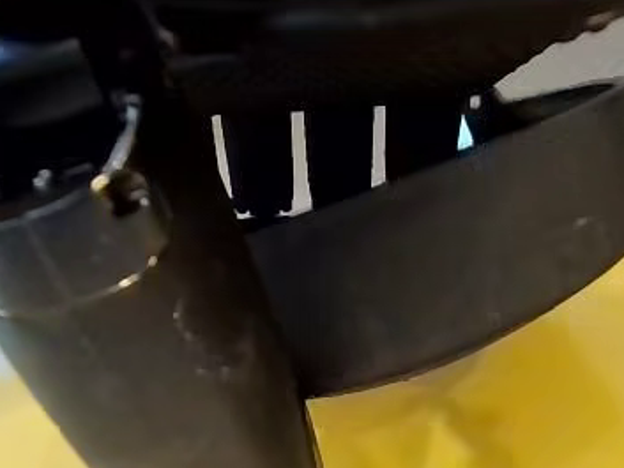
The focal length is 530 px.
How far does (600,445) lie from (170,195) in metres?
0.13

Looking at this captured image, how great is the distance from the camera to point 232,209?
6.4cm

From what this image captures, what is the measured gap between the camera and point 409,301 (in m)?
0.07

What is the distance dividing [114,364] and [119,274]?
0.034 feet

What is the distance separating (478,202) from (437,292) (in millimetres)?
13

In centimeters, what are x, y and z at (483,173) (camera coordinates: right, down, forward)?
(2.3, -0.8, 7.5)

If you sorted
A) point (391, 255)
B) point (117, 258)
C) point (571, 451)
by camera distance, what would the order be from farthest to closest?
point (571, 451), point (391, 255), point (117, 258)

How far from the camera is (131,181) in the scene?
5.1 cm

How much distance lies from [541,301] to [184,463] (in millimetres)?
53

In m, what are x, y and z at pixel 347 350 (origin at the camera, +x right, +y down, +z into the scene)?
(0.005, 0.016, 0.073)

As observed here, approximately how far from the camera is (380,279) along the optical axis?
0.242ft

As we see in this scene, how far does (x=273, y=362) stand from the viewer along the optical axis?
6.4cm

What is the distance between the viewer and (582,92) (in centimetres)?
9.2

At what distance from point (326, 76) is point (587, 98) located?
4.5cm

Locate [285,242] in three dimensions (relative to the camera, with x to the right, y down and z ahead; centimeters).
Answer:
(-0.4, 0.1, 7.3)

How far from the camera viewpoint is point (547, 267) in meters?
0.08

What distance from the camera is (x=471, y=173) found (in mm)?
75

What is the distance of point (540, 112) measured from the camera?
0.284 feet

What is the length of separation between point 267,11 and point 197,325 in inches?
1.24

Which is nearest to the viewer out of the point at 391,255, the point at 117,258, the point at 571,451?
the point at 117,258

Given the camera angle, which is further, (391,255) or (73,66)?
(391,255)

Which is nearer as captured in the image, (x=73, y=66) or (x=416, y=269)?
(x=73, y=66)

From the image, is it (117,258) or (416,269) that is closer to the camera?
(117,258)
